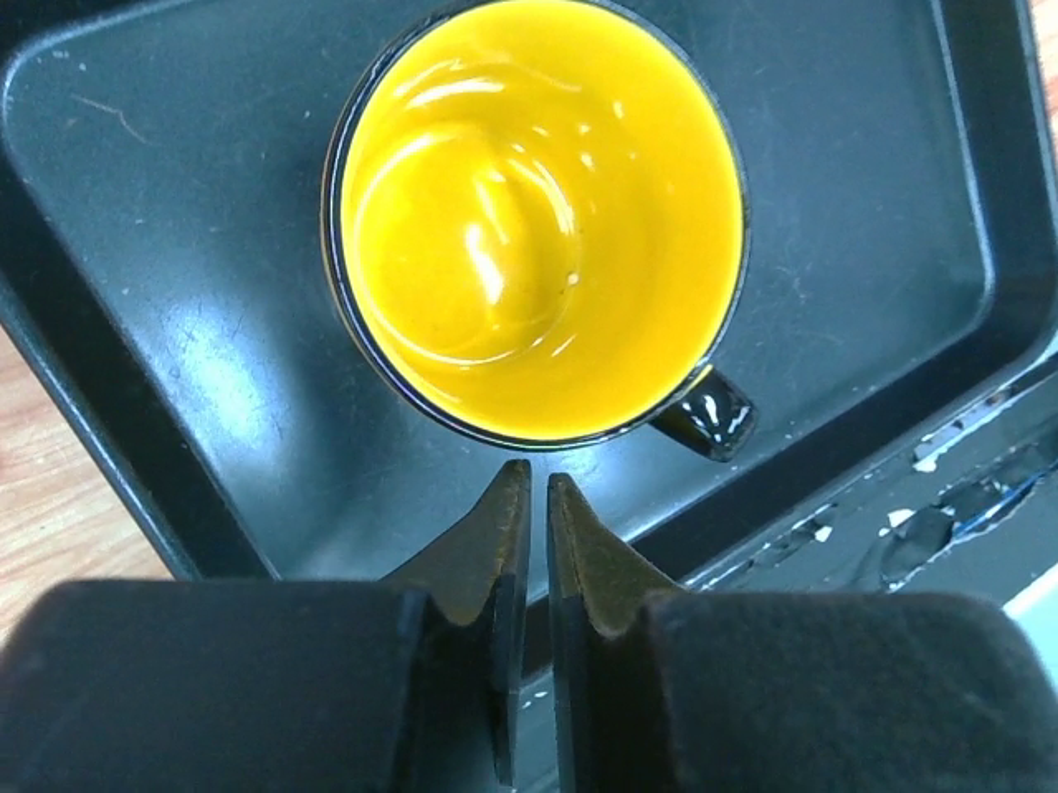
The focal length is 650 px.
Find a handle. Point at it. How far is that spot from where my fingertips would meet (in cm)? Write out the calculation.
Where the fingertips would meet: at (535, 482), depth ≈ 14.9 cm
Handle: at (711, 420), depth ≈ 16.1 cm
Forward = object depth - fingertip depth = 16.1 - 14.9 = 1.2 cm
Right of the fingertips ≈ 4.4 cm
Down from the fingertips ≈ -1.4 cm
Straight-line distance = √(forward² + right² + down²) = √(1.2² + 4.4² + (-1.4)²) = 4.8 cm
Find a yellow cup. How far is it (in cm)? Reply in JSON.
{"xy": [534, 207], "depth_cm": 18.8}
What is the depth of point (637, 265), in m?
0.174
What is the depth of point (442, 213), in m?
0.184
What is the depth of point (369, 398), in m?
0.199
